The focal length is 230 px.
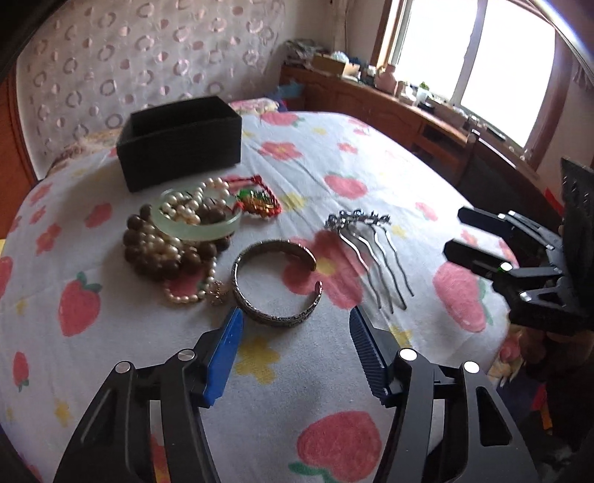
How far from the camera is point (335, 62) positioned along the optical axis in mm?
1283

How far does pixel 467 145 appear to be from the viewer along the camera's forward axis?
1.720 feet

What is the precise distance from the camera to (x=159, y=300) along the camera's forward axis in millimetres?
127

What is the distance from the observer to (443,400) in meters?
0.108

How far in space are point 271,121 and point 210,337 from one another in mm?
363

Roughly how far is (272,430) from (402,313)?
0.117m

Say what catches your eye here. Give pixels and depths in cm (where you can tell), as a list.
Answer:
- silver hair comb [371, 245]: 18.8 cm
- green bangle [197, 219]
- black open box [180, 143]: 17.9 cm
- bed [111, 352]: 9.7 cm
- red charm [258, 199]: 19.2 cm
- silver cuff bracelet [276, 283]

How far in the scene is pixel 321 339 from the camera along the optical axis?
131mm

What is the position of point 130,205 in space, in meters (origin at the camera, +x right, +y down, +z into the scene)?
(-0.161, -0.046, 0.175)

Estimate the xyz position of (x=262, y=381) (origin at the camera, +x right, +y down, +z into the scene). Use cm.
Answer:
(-1.9, 7.0, 11.0)

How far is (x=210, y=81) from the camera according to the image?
1.458m

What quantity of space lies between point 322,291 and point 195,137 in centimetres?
18.0

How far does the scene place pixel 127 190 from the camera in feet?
0.619

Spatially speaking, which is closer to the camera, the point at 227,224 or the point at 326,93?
the point at 227,224

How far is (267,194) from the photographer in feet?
0.672

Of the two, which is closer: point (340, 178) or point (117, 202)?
point (117, 202)

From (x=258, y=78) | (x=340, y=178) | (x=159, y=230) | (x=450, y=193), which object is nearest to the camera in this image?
(x=159, y=230)

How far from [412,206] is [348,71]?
1.735 metres
